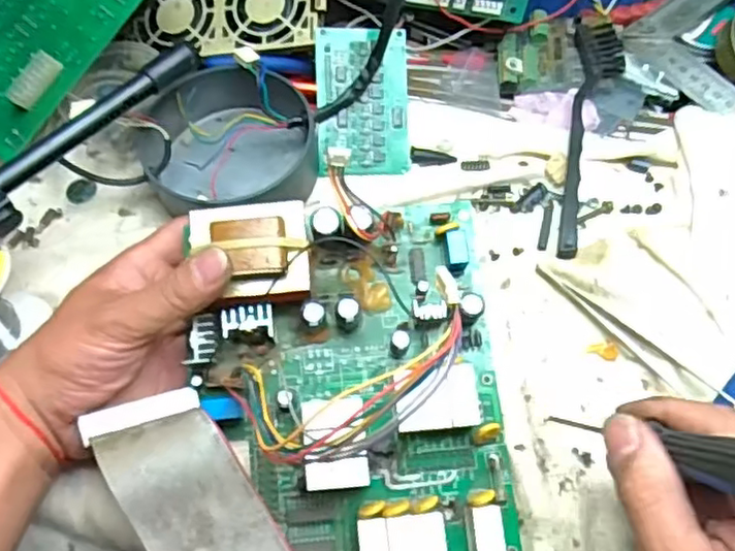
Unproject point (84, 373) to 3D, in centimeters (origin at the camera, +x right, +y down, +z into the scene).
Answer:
(-13.1, 4.5, 31.8)

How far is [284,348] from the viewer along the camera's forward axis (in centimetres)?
36.0

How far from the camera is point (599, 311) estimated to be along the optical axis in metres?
0.386

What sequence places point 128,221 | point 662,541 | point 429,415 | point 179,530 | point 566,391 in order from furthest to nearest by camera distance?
1. point 128,221
2. point 566,391
3. point 429,415
4. point 179,530
5. point 662,541

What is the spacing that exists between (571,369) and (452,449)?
8.3 cm

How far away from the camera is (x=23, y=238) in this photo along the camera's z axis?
42.7 centimetres

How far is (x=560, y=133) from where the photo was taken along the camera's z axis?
454 mm

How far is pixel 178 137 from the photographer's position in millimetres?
459

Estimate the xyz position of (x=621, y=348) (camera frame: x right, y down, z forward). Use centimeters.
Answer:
(13.9, 4.0, 37.5)

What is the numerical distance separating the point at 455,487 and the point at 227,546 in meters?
0.114

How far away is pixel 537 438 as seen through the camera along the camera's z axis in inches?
14.02

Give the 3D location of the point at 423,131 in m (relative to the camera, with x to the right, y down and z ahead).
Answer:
(0.038, -0.097, 0.465)

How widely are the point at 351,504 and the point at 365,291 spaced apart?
10.7 cm

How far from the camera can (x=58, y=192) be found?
449 millimetres

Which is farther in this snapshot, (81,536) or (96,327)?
(81,536)

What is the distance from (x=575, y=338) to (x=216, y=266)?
0.203m

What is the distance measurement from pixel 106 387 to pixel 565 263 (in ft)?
0.857

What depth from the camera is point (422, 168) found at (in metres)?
0.453

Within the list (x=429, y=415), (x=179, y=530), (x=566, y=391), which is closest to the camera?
(x=179, y=530)

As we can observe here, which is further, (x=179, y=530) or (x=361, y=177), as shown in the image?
(x=361, y=177)

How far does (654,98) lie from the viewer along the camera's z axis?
0.471 metres

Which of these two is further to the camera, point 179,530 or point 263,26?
point 263,26

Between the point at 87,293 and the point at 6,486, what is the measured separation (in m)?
0.093
